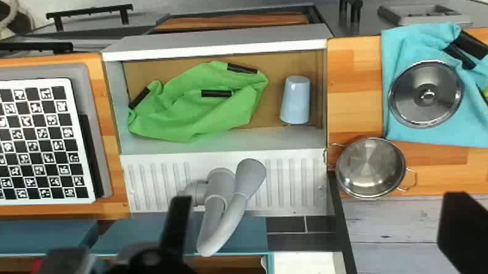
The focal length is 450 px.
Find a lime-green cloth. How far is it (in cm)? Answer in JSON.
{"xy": [198, 101], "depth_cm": 74.4}
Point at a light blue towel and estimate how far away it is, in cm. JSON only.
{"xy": [472, 117], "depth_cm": 63.5}
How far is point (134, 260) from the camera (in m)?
0.111
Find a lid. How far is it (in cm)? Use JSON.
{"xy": [426, 93], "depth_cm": 62.8}
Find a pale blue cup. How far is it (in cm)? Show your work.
Pixel: (295, 100)
Endpoints: (295, 125), (296, 76)
Size in pixels = √((296 − 295)² + (125 − 76)²) = 49 px
Real size ≈ 7.8 cm
Distance = focal length × real size / size in pixels = 450 × 7.8 / 49 = 71.6 cm
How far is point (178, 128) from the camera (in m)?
0.749
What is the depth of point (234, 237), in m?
0.701
